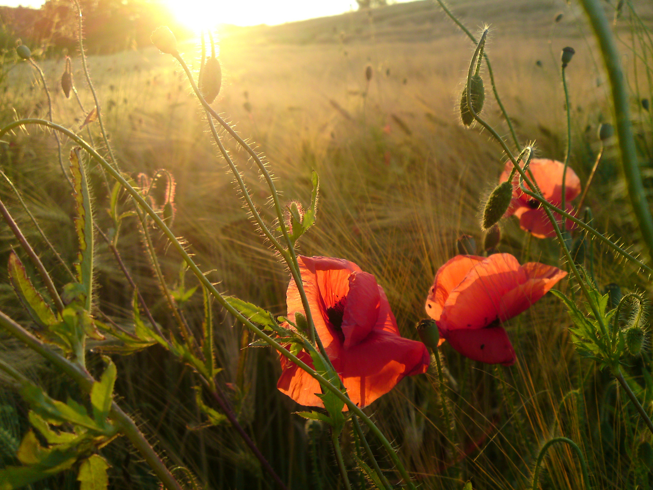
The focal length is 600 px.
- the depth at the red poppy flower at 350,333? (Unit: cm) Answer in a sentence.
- The range from the camera to the red poppy flower at 350,333 is 23 cm.
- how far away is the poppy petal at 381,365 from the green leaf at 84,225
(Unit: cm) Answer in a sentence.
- The estimated distance from the poppy petal at 381,365 to the green leaf at 84,225 is 12 cm.
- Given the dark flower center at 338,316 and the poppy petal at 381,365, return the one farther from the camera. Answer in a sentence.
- Between the dark flower center at 338,316 and the poppy petal at 381,365, the greater distance from the camera belongs to the dark flower center.
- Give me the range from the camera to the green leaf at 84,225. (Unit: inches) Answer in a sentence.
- In this image, the depth of the green leaf at 84,225 is roughly 9 in.
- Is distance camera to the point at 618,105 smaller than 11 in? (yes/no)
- yes
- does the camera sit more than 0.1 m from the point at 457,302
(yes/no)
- yes
